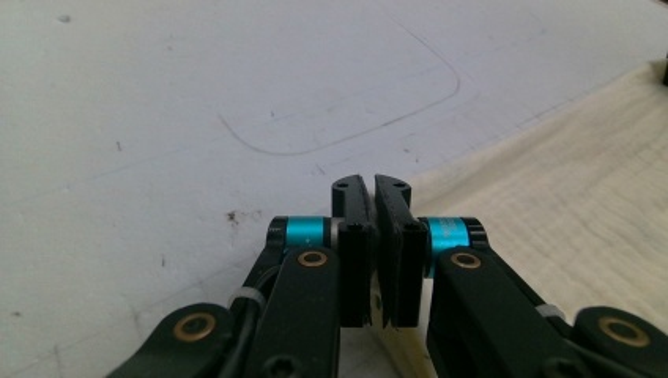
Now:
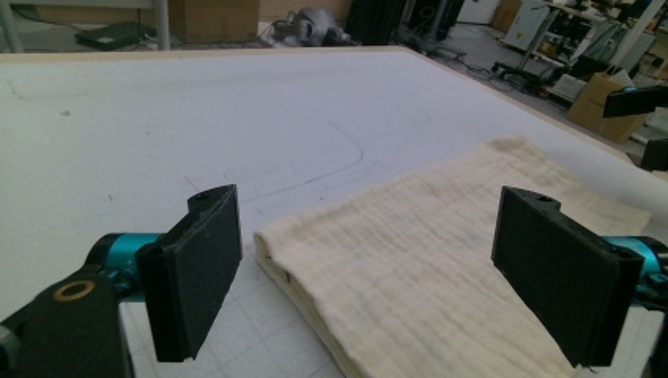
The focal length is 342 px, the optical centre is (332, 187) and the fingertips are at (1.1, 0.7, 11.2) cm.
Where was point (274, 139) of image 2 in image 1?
[339, 58]
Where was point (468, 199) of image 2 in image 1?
[630, 168]
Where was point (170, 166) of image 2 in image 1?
[200, 98]
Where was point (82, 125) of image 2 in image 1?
[86, 36]
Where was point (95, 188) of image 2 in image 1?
[99, 132]
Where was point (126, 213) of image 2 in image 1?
[140, 170]
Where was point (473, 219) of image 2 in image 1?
[642, 204]
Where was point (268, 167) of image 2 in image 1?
[331, 101]
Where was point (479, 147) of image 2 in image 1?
[630, 75]
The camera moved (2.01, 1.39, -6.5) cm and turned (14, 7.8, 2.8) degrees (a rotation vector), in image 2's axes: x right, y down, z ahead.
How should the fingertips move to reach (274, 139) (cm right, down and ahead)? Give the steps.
Match in image 1: (339, 58)
Lens distortion: small
Without the rotation = (339, 58) rotated by (-14, -7.8, -2.8) degrees = (289, 147)
Shift in x = 289 − 274 = 15 px
Pixels from centre = 289 − 332 = -43 px
Depth = (focal length × move right − pixels from centre × move ahead) / shift = (342 × 2.01 − (-43) × (-6.5)) / 15 = (687.42 − 279.5) / 15 = 407.92 / 15 = 27.2 cm
Right of the camera = (x − centre x) × depth / focal length = (274 − 332) × 27.2 / 342 = -4.6 cm
Down from the camera = (y − centre y) × depth / focal length = (139 − 187) × 27.2 / 342 = -3.8 cm
Offset = (right, down, depth) − fingertips = (-4.6, -3.8, 27.2) − (1.1, 0.7, 11.2) = (-5.7, -4.5, 16.0) cm
Is that point where the fingertips would close? no
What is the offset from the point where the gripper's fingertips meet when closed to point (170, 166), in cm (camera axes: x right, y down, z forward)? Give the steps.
Match in image 1: (200, 98)
Lens distortion: small
Without the rotation = (200, 98) rotated by (-14, -7.8, -2.8) degrees = (146, 189)
Shift in x = 146 − 170 = -24 px
Pixels from centre = 146 − 332 = -186 px
Depth = (focal length × move right − pixels from centre × move ahead) / shift = (342 × 2.01 − (-186) × (-6.5)) / (-24) = (687.42 − 1209) / (-24) = -521.58 / (-24) = 21.7 cm
Right of the camera = (x − centre x) × depth / focal length = (170 − 332) × 21.7 / 342 = -10.3 cm
Down from the camera = (y − centre y) × depth / focal length = (166 − 187) × 21.7 / 342 = -1.3 cm
Offset = (right, down, depth) − fingertips = (-10.3, -1.3, 21.7) − (1.1, 0.7, 11.2) = (-11.4, -2.0, 10.5) cm
Is that point where the fingertips would close? no
